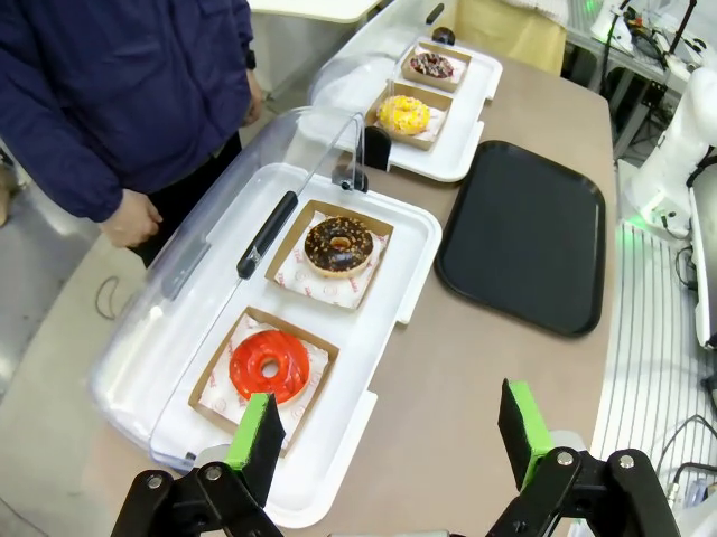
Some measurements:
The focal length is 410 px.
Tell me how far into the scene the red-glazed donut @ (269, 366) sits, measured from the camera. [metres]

0.465 metres from the camera.

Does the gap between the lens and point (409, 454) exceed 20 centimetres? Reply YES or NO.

YES

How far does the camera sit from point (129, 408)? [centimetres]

Estimated at 44.2 centimetres.

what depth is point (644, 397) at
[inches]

About 22.8 inches.

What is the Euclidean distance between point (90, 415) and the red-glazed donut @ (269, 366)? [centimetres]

approx 120.8 centimetres

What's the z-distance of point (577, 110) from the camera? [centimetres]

I'd estimate 80.2 centimetres.

